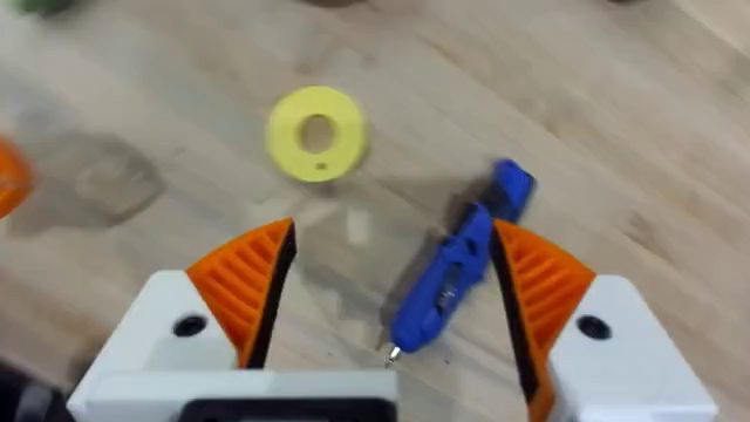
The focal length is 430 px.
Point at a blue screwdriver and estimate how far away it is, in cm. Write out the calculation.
Position in the image: (454, 271)
Opposite edges: (397, 358), (523, 170)
Size in pixels = sqrt((523 - 397)^2 + (358 - 170)^2) = 226 px
True size ≈ 22.0 cm
Distance = focal length * true size / size in pixels = 430 * 22.0 / 226 = 41.9 cm
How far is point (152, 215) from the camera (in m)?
0.394
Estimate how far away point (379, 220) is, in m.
0.418
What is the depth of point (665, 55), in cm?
43.8
